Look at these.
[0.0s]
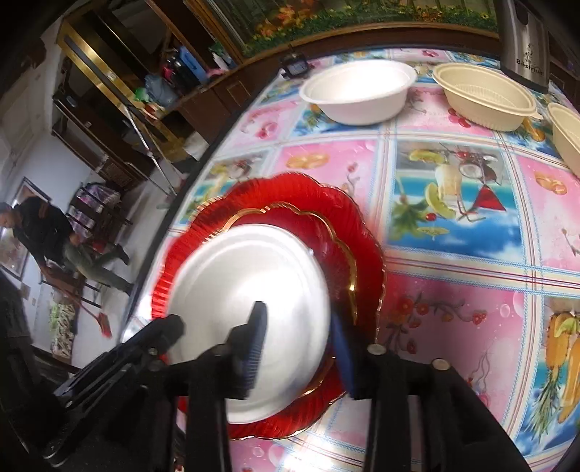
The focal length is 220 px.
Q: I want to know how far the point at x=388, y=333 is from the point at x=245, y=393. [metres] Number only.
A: 0.104
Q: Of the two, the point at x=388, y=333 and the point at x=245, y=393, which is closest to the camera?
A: point at x=245, y=393
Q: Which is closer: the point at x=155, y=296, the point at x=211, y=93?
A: point at x=155, y=296
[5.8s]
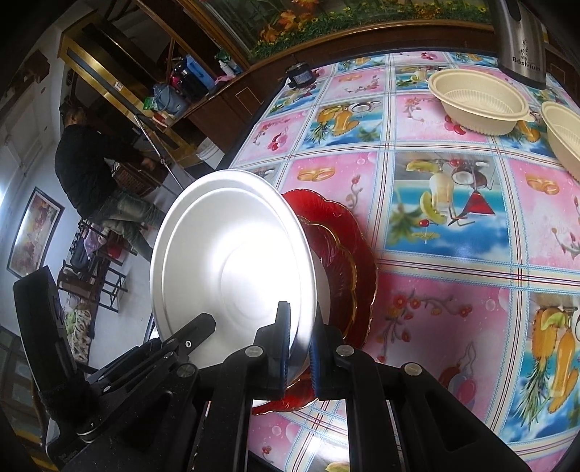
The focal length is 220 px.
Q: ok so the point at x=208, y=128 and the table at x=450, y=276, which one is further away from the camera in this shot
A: point at x=208, y=128
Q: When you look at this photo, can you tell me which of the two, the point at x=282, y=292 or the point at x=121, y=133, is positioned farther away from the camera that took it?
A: point at x=121, y=133
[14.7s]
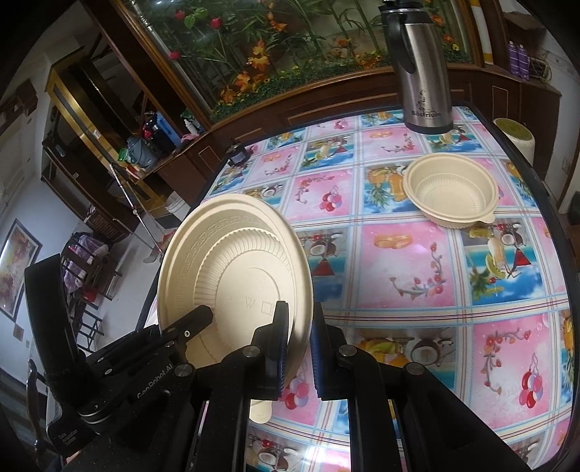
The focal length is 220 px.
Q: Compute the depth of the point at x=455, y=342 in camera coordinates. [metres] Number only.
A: 0.182
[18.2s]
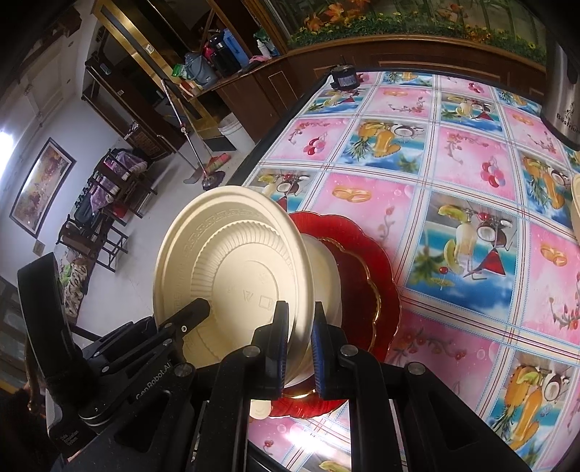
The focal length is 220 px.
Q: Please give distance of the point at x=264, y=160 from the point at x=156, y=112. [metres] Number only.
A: 3.687
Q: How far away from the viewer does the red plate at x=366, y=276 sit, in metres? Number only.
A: 0.196
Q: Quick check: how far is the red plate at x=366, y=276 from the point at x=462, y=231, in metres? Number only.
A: 0.128
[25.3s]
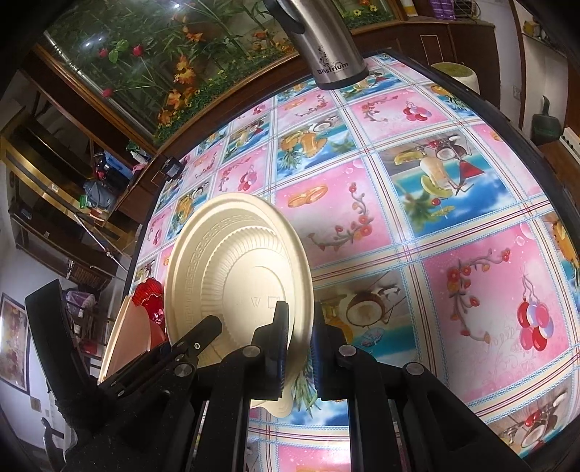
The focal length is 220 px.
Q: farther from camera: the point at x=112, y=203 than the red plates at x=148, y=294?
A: Yes.
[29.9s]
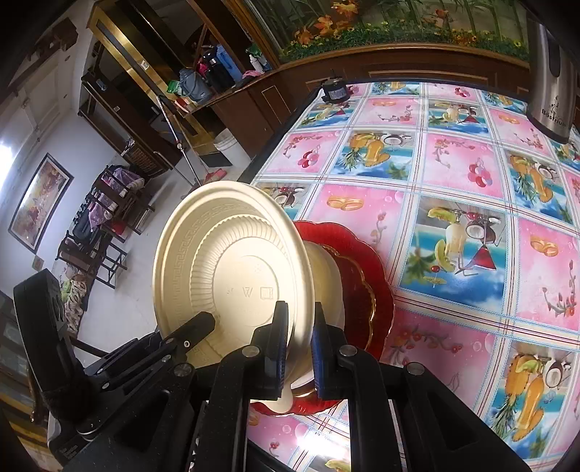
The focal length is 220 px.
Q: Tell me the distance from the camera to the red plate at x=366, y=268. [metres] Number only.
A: 0.206
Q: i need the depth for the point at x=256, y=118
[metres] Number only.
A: 1.374
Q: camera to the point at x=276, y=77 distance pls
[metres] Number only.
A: 1.123
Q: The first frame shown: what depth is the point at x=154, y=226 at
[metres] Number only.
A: 2.014
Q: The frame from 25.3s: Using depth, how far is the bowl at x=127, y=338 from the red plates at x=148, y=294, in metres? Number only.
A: 0.123
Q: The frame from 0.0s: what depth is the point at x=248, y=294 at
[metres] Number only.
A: 0.170
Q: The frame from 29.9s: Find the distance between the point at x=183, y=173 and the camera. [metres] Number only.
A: 2.639
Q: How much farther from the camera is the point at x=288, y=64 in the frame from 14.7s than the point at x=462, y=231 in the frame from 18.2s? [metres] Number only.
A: 0.775
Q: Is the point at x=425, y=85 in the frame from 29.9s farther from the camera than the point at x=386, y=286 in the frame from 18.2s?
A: Yes.
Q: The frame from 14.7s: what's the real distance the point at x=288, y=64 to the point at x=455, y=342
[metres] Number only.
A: 1.440
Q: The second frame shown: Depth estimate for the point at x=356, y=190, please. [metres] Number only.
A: 0.234
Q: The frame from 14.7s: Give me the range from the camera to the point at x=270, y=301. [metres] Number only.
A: 0.164
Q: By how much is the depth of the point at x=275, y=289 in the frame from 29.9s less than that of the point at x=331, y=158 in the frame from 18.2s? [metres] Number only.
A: 0.170
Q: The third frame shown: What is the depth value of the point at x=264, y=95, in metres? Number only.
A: 1.116
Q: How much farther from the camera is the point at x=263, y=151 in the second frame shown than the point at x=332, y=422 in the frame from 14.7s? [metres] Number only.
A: 0.182
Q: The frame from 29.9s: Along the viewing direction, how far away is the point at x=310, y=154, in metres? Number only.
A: 0.388
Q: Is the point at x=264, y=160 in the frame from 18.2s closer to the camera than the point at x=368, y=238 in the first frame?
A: No.
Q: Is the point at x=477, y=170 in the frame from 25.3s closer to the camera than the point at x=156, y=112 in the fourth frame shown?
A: Yes.
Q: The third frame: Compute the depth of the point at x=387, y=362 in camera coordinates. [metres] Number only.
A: 0.206
